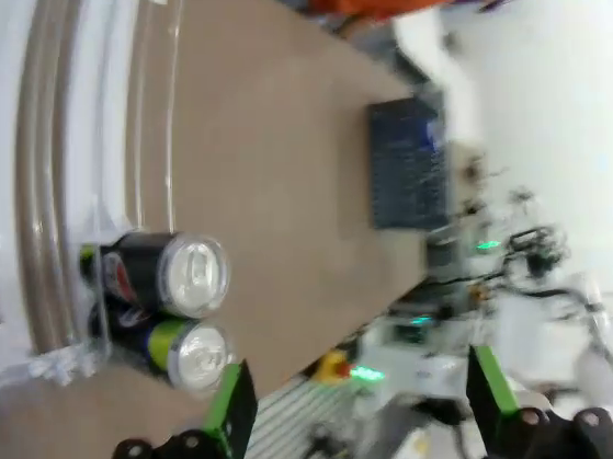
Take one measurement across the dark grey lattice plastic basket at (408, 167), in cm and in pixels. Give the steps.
Real size ≈ 27.8 cm
Opposite edges: (405, 99), (411, 229)
Apparent size = sqrt((411 - 405)^2 + (229 - 99)^2) = 130 px
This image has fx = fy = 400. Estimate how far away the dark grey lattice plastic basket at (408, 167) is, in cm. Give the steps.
Distance = focal length * real size / apparent size = 400 * 27.8 / 130 = 85.5 cm
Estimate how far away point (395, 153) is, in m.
0.82
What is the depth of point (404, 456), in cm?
118.0
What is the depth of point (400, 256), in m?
1.01
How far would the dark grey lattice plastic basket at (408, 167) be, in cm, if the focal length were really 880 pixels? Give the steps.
Distance = focal length * real size / apparent size = 880 * 27.8 / 130 = 188.2 cm
